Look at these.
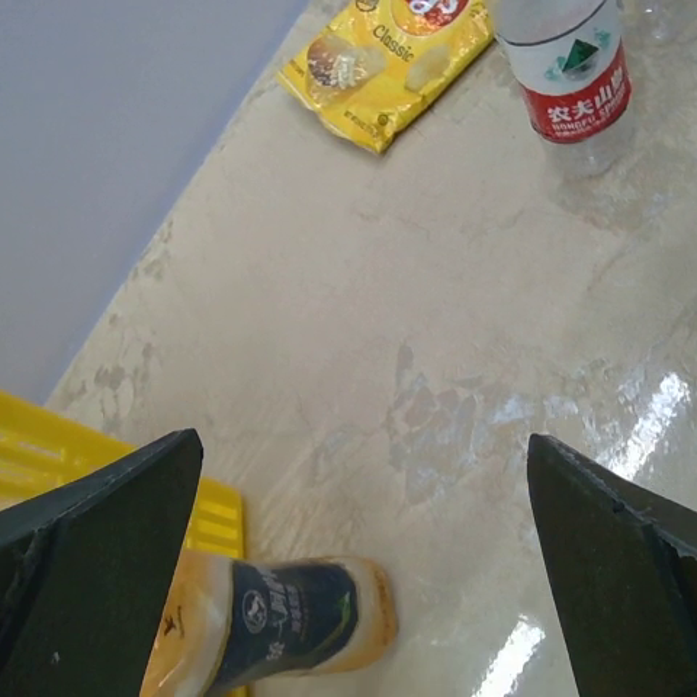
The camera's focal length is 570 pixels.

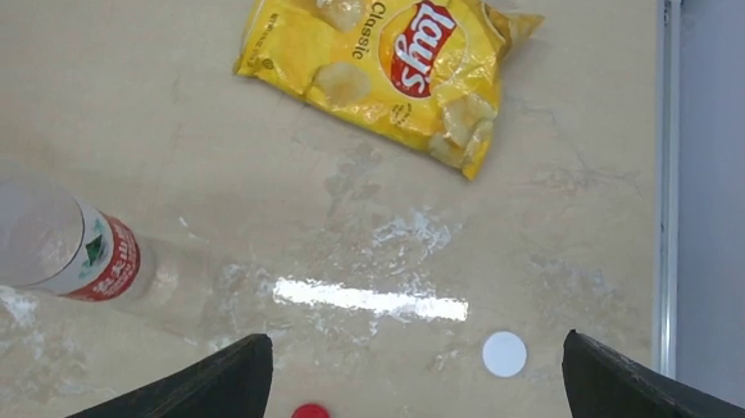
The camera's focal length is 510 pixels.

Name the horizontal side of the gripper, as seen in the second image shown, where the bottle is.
Left.
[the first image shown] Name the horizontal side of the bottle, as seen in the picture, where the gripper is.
Left.
